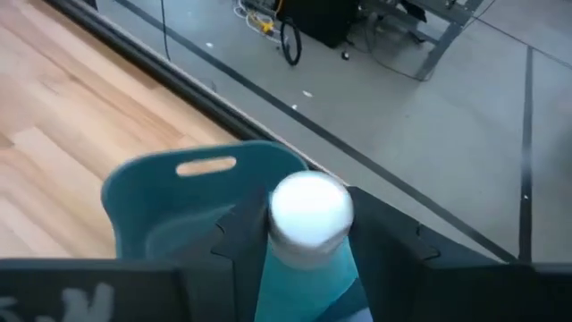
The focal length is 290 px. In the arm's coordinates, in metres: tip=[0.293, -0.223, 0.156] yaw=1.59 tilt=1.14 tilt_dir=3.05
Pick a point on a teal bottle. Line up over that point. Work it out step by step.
Teal bottle: pixel (307, 215)
Spot straight below the gripper: (311, 211)
Offset right in the image ~ -0.006 m
Offset up in the image ~ -0.011 m
Image right, in the arm's axes = (cos(yaw), sin(yaw)) = (cos(1.59), sin(1.59)) = (-0.019, 1.000)
Image up, in the arm's axes = (-sin(yaw), cos(yaw)) = (-1.000, -0.019)
Move = offset right * image right + offset up * image up = -0.006 * (-0.019, 1.000) + (-0.011) * (-1.000, -0.019) = (0.011, -0.006) m
Target = tip + move = (0.293, -0.223) + (0.011, -0.006) = (0.304, -0.229) m
Length of the move = sqrt(0.011**2 + (-0.006)**2) = 0.013 m
Already lined up (within 0.02 m)? 0.013 < 0.02, so yes
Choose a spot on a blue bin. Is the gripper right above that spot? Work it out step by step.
Blue bin: pixel (153, 193)
Spot straight below the gripper: (311, 211)
Offset right in the image ~ -0.088 m
Offset up in the image ~ 0.077 m
Image right, in the arm's axes = (cos(yaw), sin(yaw)) = (cos(1.59), sin(1.59)) = (-0.019, 1.000)
Image up, in the arm's axes = (-sin(yaw), cos(yaw)) = (-1.000, -0.019)
Move = offset right * image right + offset up * image up = -0.088 * (-0.019, 1.000) + 0.077 * (-1.000, -0.019) = (-0.075, -0.089) m
Target = tip + move = (0.293, -0.223) + (-0.075, -0.089) = (0.218, -0.312) m
Length of the move = sqrt((-0.075)**2 + (-0.089)**2) = 0.116 m
Lined up (within 0.02 m)? 0.116 >= 0.02, so no
